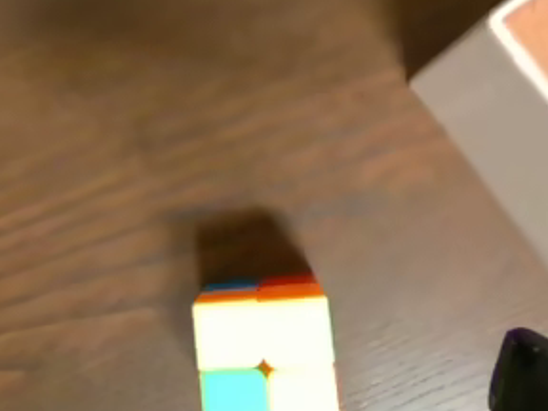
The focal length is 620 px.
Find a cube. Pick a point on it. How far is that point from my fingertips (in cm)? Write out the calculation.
Where the fingertips would meet: at (181, 363), depth ≈ 9.5 cm
Cube: at (231, 389), depth ≈ 22.4 cm
Forward = object depth − fingertip depth = 22.4 − 9.5 = 12.9 cm
Right of the fingertips ≈ 1.7 cm
Down from the fingertips ≈ 5.5 cm
Total distance = √(forward² + right² + down²) = √(12.9² + 1.7² + 5.5²) = 14.1 cm
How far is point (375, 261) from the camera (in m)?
0.27
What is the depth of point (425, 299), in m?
0.27
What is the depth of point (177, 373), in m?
0.28
